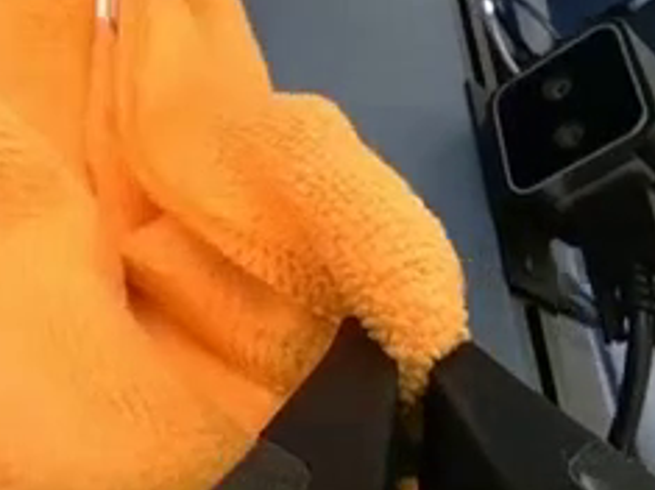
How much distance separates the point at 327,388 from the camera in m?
0.087

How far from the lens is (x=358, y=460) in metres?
0.072

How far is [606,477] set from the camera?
6.9cm

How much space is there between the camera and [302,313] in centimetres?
12.1

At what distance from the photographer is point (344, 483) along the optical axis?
6.8 cm
